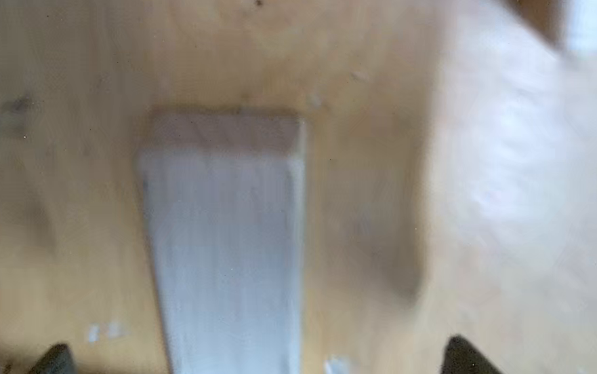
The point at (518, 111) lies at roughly 8.3 cm from the camera.
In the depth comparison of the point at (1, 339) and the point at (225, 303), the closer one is the point at (225, 303).
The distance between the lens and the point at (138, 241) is 10.5 cm.
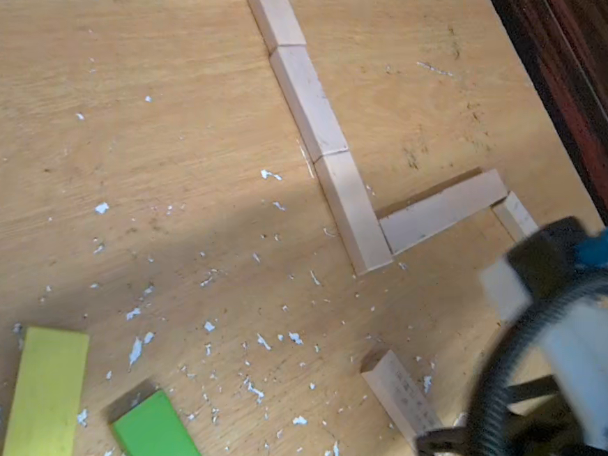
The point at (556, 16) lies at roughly 64.5 cm from the camera.
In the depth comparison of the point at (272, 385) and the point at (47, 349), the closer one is the point at (47, 349).
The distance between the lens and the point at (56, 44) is 29.2 cm.
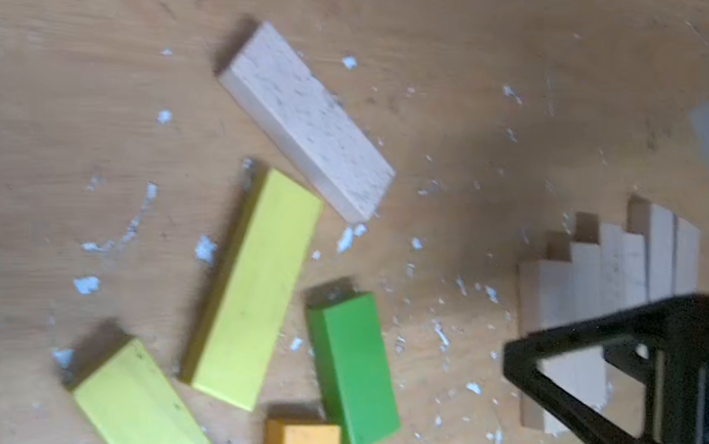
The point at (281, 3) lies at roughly 25.5 cm from the camera.
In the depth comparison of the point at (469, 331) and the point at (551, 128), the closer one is the point at (469, 331).
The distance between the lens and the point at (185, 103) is 21.7 cm.
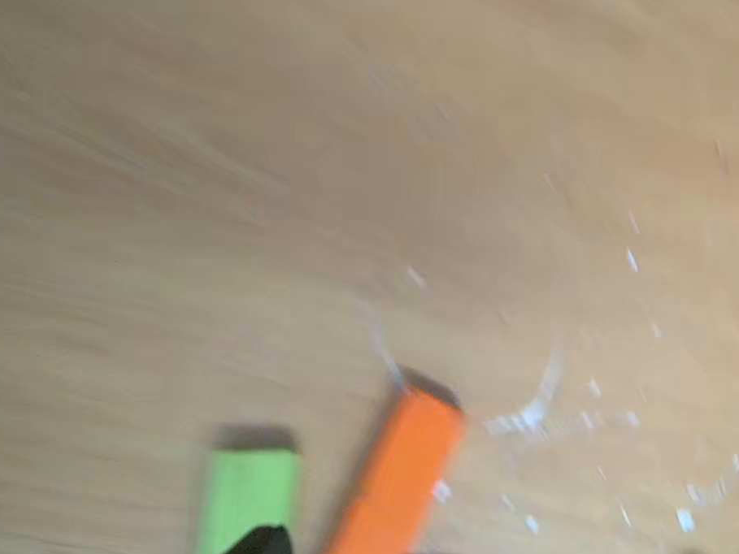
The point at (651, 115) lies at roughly 29.3 cm from the camera.
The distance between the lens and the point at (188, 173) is 28.1 cm.
